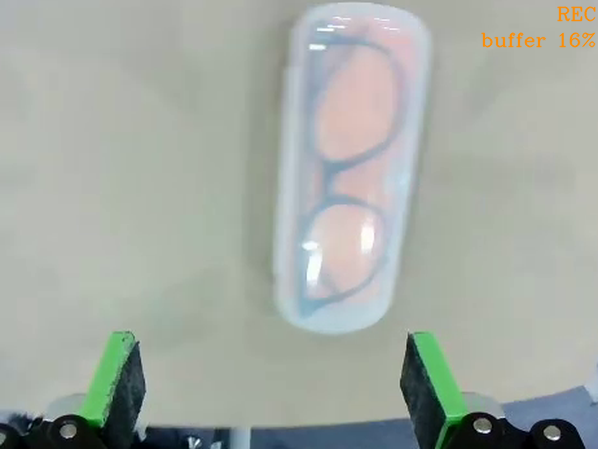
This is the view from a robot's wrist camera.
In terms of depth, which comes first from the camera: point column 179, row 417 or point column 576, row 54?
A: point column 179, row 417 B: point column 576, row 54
B
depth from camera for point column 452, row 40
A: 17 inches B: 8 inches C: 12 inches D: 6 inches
B
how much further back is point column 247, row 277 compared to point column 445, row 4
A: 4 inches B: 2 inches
B
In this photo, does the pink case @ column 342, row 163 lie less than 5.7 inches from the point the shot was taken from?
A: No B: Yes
A
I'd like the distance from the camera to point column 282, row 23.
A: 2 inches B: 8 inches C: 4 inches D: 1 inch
B
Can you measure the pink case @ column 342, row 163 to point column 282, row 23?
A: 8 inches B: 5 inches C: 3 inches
C
